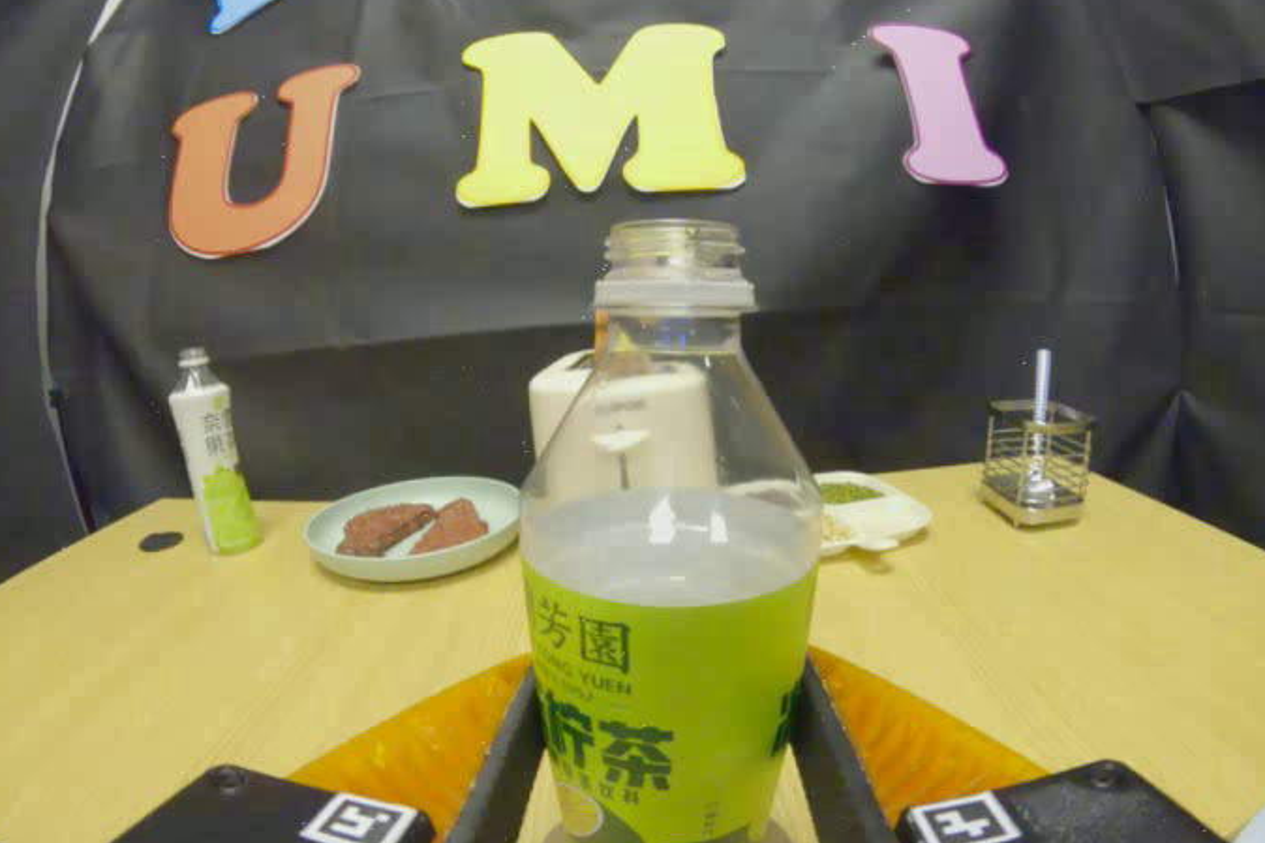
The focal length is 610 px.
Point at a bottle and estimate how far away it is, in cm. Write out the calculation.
Pixel: (669, 492)
Endpoints: (524, 567), (815, 567)
Size in the image = 815 − 524 = 291 px
Physical size ≈ 5.6 cm
Depth = focal length × physical size / size in the image = 610 × 5.6 / 291 = 11.7 cm
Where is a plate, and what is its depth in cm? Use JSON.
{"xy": [494, 498], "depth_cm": 58.3}
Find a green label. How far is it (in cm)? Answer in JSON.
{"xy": [669, 680], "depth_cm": 10.1}
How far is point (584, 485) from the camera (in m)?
0.11
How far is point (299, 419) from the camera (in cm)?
64.7
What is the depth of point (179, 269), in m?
0.59
